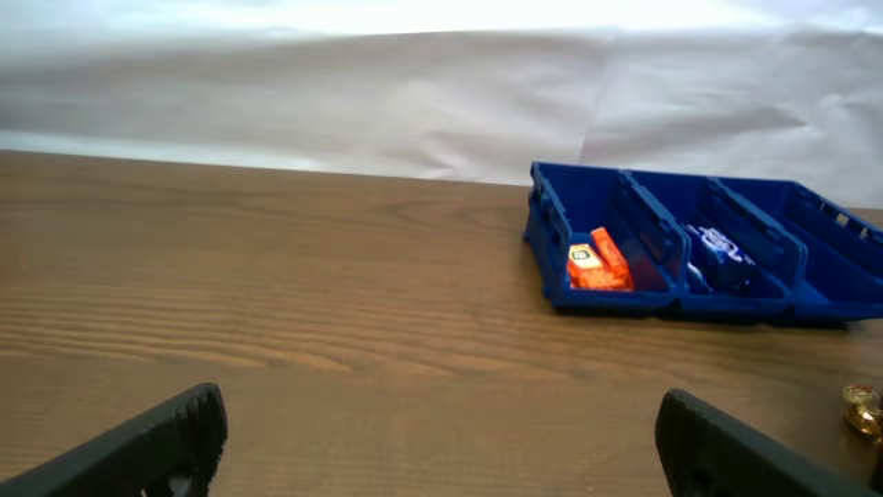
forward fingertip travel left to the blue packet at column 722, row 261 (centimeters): 29.9
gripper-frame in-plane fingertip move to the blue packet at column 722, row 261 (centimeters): 24.3 right, 11.4 down
